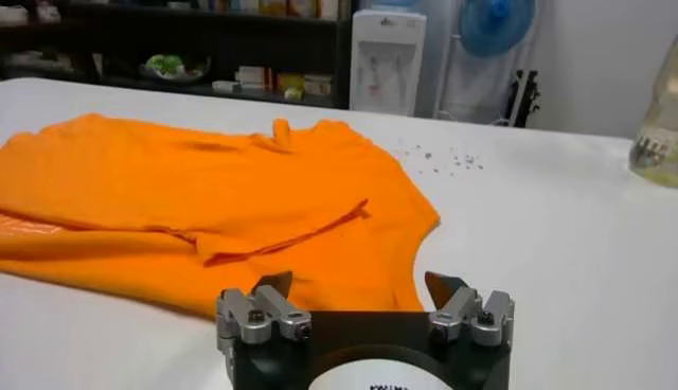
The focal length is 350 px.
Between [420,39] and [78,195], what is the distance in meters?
1.343

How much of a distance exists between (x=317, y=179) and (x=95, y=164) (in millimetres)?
270

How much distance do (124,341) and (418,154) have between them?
38.6cm

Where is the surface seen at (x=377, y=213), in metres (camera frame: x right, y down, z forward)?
(0.035, 0.017, 0.349)

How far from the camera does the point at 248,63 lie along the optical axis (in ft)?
6.437

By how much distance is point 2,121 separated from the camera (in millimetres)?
532

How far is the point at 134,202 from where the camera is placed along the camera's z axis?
1.148 feet

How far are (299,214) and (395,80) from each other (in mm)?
1312

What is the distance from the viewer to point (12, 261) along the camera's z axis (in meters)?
0.274

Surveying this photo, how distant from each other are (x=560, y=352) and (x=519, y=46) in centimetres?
178.1

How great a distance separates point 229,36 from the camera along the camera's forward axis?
75.42 inches

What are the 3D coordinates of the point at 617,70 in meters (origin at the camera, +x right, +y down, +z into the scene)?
(1.278, -0.586, 1.603)

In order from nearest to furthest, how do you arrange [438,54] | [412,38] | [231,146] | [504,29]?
[231,146], [504,29], [412,38], [438,54]

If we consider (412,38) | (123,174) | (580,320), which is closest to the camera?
(580,320)

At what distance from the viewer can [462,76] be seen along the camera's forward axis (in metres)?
1.774

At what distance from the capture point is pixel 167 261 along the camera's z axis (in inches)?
11.09

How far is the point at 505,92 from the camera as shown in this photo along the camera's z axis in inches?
69.08

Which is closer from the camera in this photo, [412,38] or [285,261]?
[285,261]

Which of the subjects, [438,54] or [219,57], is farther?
[219,57]

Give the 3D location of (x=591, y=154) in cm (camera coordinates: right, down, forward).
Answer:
(35.8, -6.1, 49.5)

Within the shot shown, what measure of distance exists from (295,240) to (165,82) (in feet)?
6.351

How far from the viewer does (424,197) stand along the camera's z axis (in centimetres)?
37.6
